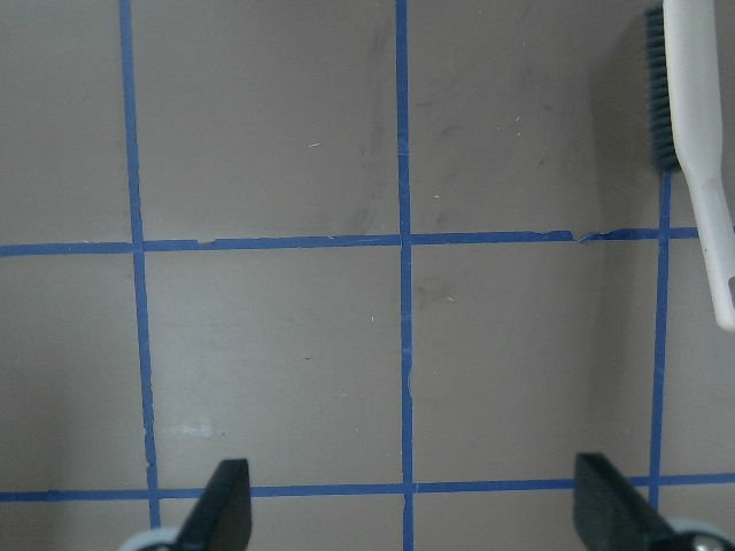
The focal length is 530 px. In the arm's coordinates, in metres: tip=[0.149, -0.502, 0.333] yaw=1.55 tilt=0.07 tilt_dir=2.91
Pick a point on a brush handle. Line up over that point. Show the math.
Brush handle: pixel (705, 189)
Where the gripper would land: (381, 325)
Error right in the picture: about 0.261 m
Error up in the picture: about 0.112 m
Picture right, in the arm's axes = (cos(yaw), sin(yaw)) = (cos(1.55), sin(1.55)) = (0.021, 1.000)
Picture up, in the arm's axes = (-sin(yaw), cos(yaw)) = (-1.000, 0.021)
Move = error right * picture right + error up * picture up = 0.261 * (0.021, 1.000) + 0.112 * (-1.000, 0.021) = (-0.107, 0.263) m
Goal = tip + move = (0.149, -0.502) + (-0.107, 0.263) = (0.042, -0.239) m
Length of the move = sqrt((-0.107)^2 + 0.263^2) = 0.284 m
Lined up to begin with (within 0.02 m)? 0.284 >= 0.02, so no
